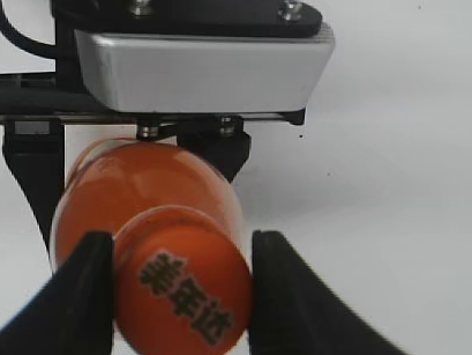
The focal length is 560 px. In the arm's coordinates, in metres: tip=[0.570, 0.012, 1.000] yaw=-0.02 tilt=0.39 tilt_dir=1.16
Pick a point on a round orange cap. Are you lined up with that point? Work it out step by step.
Round orange cap: pixel (185, 296)
Going straight down, the gripper lands at: (184, 275)
Gap right in the image ≈ -0.002 m
Gap up in the image ≈ -0.001 m
Image right, in the arm's axes = (cos(yaw), sin(yaw)) = (cos(-0.02), sin(-0.02)) = (1.000, -0.020)
Image up, in the arm's axes = (-sin(yaw), cos(yaw)) = (0.020, 1.000)
Move = gap right * image right + gap up * image up = -0.002 * (1.000, -0.020) + (-0.001) * (0.020, 1.000) = (-0.002, -0.001) m
New position = tip + move = (0.570, 0.012) + (-0.002, -0.001) = (0.568, 0.011) m
Distance to move = sqrt((-0.002)^2 + (-0.001)^2) = 0.002 m
Lined up (within 0.02 m)? 0.002 < 0.02, so yes
